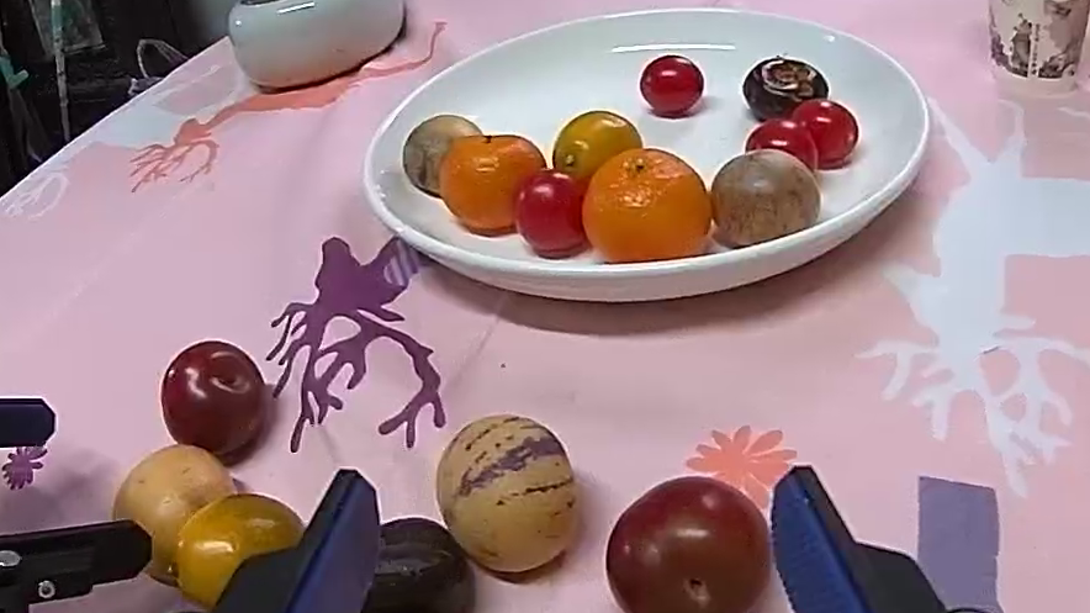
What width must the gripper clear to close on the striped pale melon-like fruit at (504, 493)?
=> about 3.6 cm
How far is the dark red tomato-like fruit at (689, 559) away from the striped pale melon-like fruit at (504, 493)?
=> about 4.8 cm
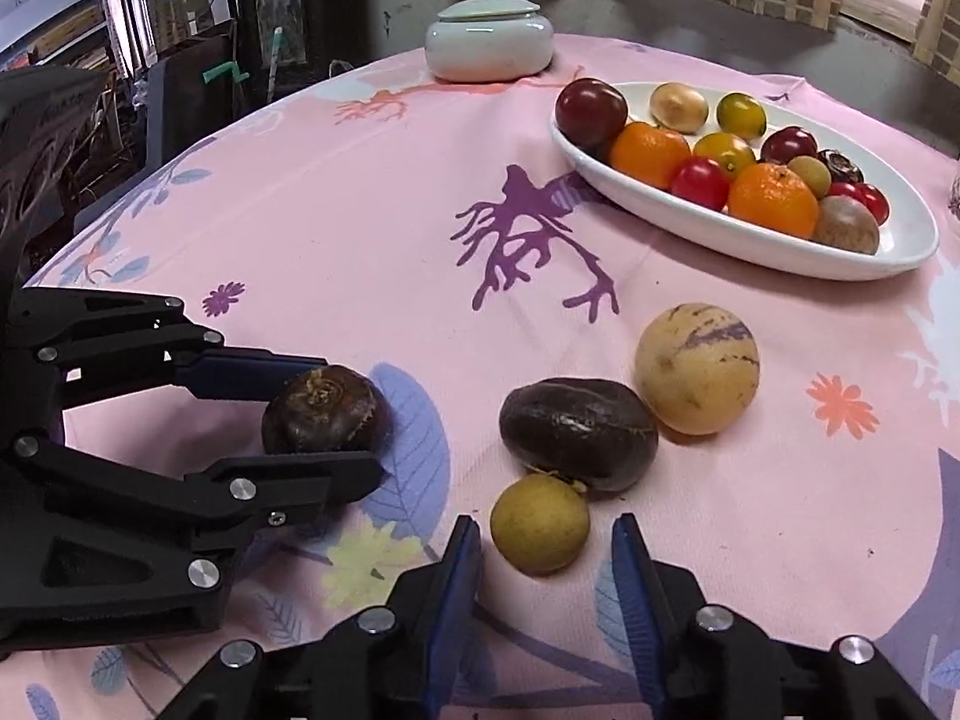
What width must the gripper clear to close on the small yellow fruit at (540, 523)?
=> about 2.5 cm
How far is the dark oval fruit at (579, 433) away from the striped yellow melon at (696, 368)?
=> about 4.0 cm
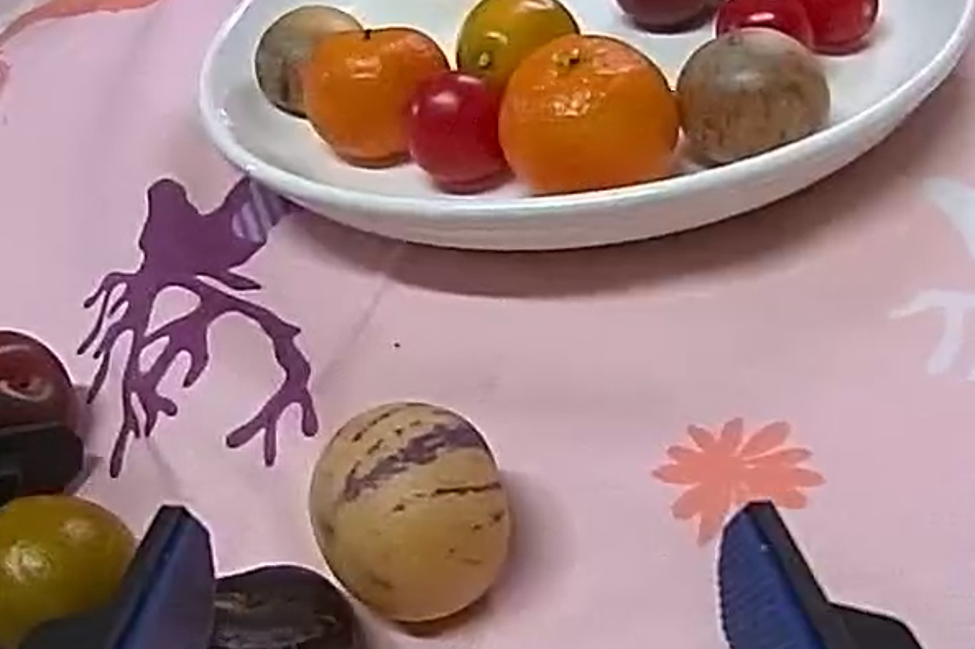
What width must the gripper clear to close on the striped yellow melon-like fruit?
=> about 3.6 cm
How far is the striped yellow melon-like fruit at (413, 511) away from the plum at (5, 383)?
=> about 12.4 cm
